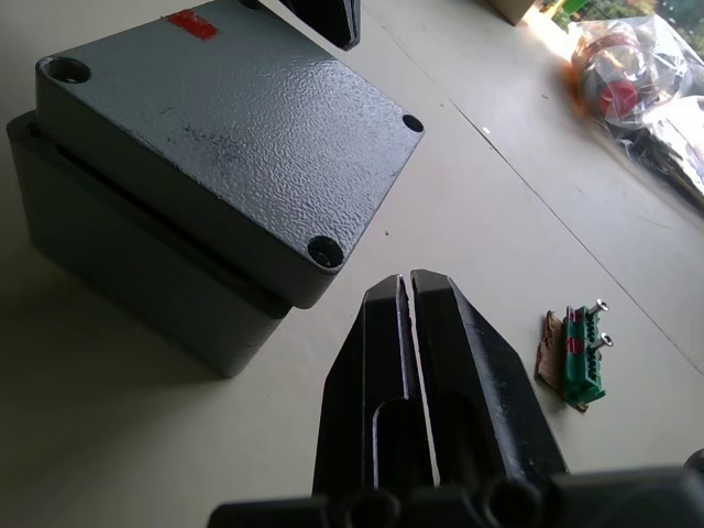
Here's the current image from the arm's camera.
1. Estimate depth: pixel (x=202, y=309). Use mm. A rough figure will do.
It's about 105 mm away.
2. Looking at this photo, what's the depth of the lid at pixel (x=226, y=132) (mm)? A rough figure will do.
Depth: 92 mm.
3. Which of these is closer to the viewer: pixel (x=584, y=371) or pixel (x=625, y=96)?
Pretty sure it's pixel (x=584, y=371).
4. Which of pixel (x=663, y=37) and pixel (x=584, y=462) is at the front, depth-wise?
Pixel (x=584, y=462).
5. How far back from the lens is pixel (x=182, y=430) (mm)? A rough figure will do.
Roughly 112 mm from the viewpoint.
